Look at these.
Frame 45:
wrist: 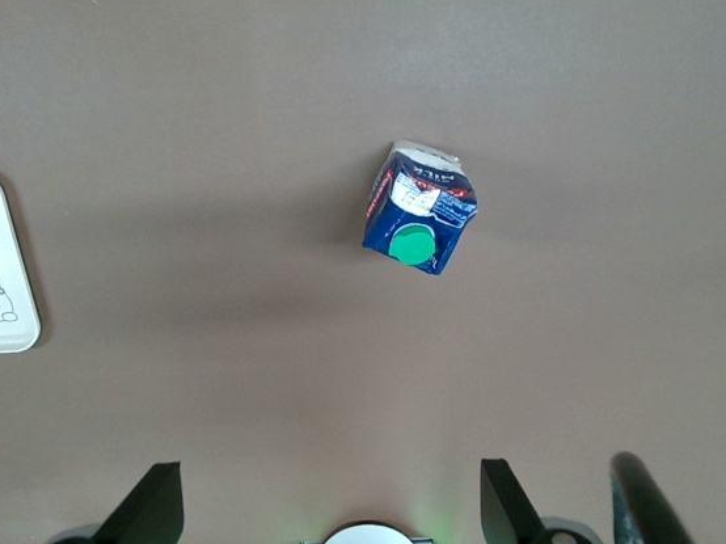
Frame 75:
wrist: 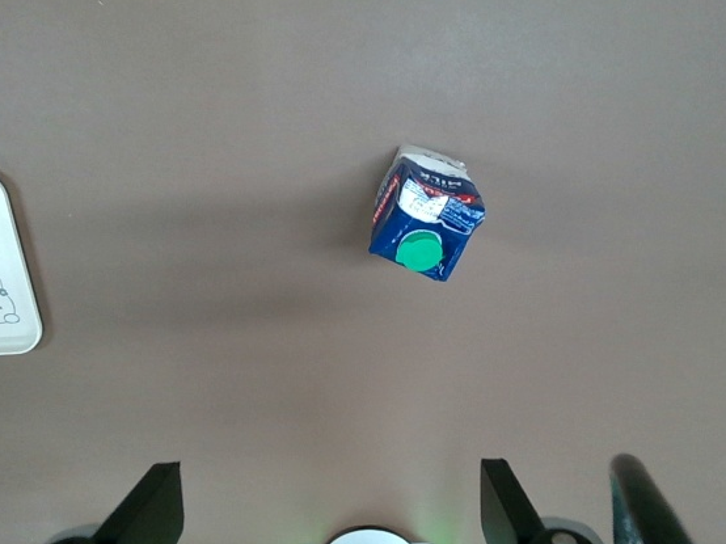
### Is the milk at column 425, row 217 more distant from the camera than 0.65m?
no

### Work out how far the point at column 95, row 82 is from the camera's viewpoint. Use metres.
approx. 0.532m

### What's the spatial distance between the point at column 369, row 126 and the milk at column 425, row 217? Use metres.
approx. 0.219m

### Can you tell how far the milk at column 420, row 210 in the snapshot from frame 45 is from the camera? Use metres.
approx. 0.365m

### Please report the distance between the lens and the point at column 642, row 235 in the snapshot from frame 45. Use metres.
approx. 0.581m

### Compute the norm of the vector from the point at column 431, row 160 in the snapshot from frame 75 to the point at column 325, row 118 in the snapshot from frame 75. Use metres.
approx. 0.140m

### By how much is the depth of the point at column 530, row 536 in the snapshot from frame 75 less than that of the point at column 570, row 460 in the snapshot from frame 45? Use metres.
0.555m

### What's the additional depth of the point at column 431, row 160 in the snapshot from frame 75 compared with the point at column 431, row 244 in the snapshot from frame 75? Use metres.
approx. 0.098m

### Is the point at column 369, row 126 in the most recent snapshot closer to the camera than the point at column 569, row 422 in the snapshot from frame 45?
yes

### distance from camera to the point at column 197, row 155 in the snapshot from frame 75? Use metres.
approx. 0.553m

